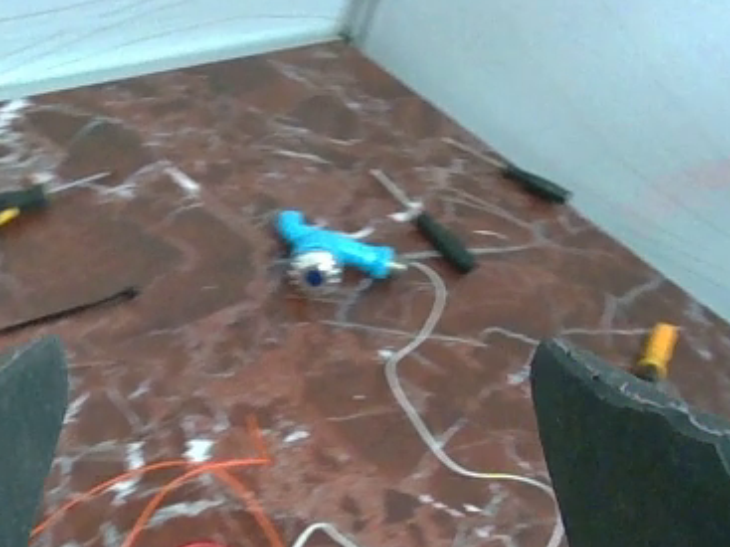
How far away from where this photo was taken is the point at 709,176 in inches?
31.65

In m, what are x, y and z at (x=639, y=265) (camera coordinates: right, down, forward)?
(0.271, -0.008, 0.796)

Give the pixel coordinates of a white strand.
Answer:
[446, 458]

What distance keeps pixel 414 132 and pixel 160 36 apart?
0.933ft

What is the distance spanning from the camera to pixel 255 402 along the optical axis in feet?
1.656

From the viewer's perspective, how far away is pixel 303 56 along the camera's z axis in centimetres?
88.9

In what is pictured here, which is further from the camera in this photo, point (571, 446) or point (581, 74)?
point (581, 74)

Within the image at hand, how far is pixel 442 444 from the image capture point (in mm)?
536

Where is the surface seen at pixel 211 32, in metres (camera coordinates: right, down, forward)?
(-0.165, -0.260, 0.823)

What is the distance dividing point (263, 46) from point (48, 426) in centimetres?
79.1

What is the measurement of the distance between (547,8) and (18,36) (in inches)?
21.30

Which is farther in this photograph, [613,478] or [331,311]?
[331,311]

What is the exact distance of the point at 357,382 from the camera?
55.0 centimetres

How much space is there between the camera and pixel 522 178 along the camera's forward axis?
82.7 centimetres

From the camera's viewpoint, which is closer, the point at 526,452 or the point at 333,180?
the point at 526,452

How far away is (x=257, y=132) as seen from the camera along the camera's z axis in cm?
74.1

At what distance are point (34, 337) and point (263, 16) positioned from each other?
522mm

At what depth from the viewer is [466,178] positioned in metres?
0.809
